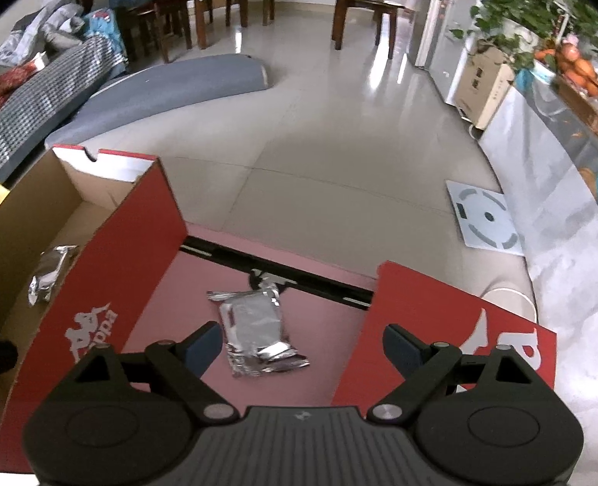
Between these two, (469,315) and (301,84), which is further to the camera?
(301,84)

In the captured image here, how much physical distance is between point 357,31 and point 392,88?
142.8 cm

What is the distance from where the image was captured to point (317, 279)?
304 millimetres

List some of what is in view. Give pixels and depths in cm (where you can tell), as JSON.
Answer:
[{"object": "worktop", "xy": [164, 319], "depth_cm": 26.6}, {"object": "plant", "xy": [511, 16]}]

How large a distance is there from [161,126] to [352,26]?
239.2 centimetres

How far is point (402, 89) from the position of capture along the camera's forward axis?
1.244 meters

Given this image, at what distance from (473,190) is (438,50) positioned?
3.682 feet

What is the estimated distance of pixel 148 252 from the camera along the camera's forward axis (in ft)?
0.851

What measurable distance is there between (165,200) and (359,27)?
2964 millimetres

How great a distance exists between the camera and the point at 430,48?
1.374 metres

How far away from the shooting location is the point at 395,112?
3.511 ft

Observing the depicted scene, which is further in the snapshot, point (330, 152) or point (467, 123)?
point (467, 123)

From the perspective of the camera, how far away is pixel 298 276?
30.8cm

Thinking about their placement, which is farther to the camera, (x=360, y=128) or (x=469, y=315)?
(x=360, y=128)

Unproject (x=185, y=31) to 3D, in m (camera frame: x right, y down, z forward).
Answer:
(-0.792, -1.498, 1.493)

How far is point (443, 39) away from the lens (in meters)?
1.170

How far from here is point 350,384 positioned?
0.658ft

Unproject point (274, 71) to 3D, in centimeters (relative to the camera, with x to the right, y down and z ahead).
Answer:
(-12.6, -86.5, 125.9)
